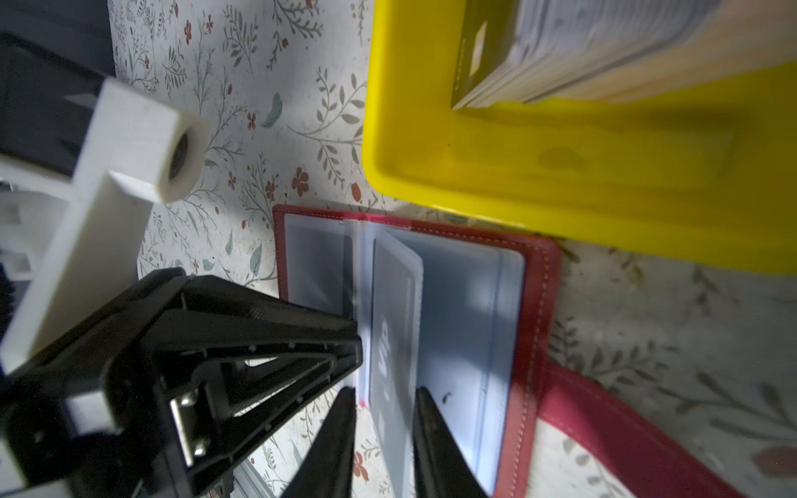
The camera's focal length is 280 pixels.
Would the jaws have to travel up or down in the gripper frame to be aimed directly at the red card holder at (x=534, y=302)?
Up.
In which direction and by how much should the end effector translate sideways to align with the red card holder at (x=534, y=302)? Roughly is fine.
Right: 5 cm.
